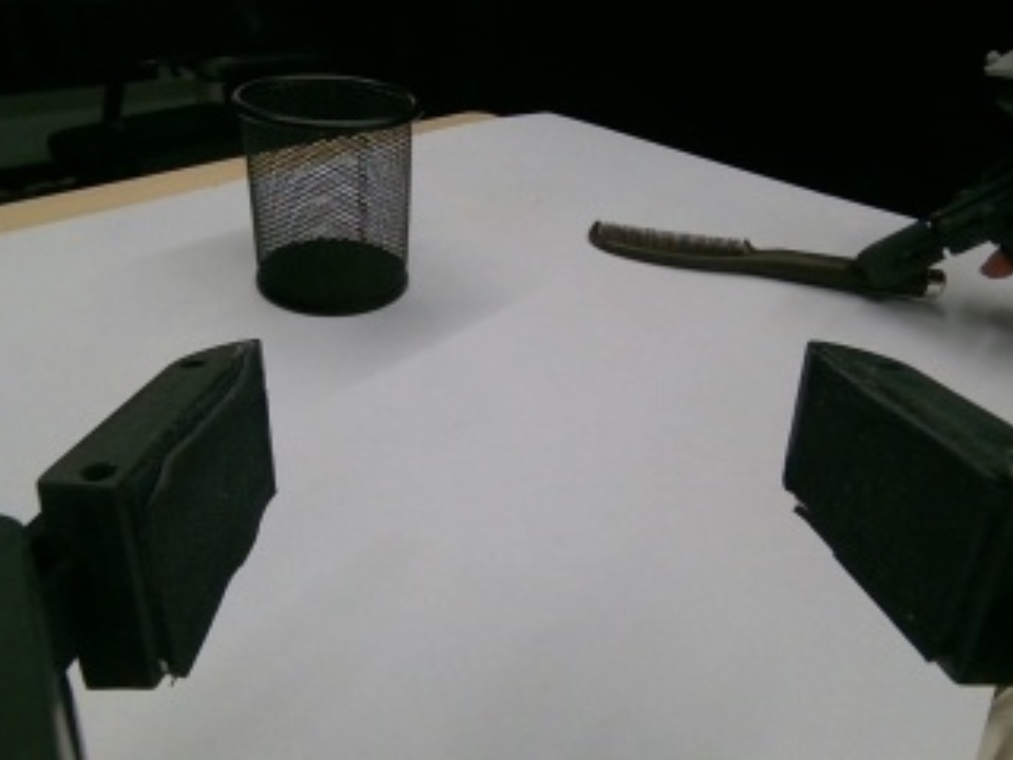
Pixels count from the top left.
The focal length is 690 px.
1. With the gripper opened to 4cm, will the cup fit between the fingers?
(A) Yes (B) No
B
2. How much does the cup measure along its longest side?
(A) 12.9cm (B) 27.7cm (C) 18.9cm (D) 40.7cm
A
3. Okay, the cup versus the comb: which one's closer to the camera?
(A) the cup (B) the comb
A
